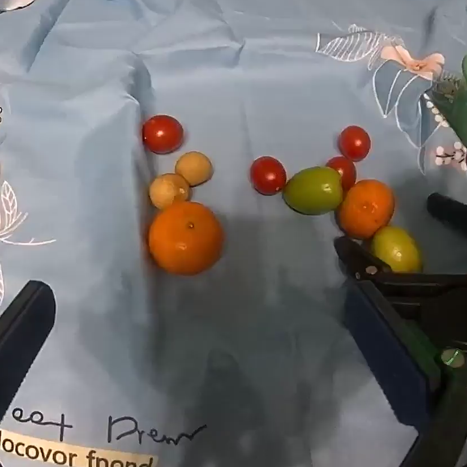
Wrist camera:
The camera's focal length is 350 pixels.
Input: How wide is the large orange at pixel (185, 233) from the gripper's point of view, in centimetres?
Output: 4.4 centimetres
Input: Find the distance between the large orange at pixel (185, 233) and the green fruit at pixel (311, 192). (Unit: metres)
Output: 0.090 metres
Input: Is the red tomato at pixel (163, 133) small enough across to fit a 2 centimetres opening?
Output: No
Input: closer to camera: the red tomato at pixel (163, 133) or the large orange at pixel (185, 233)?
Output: The large orange
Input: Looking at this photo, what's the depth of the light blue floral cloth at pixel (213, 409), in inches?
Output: 6.1 inches
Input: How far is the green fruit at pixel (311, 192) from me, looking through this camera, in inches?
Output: 8.8 inches
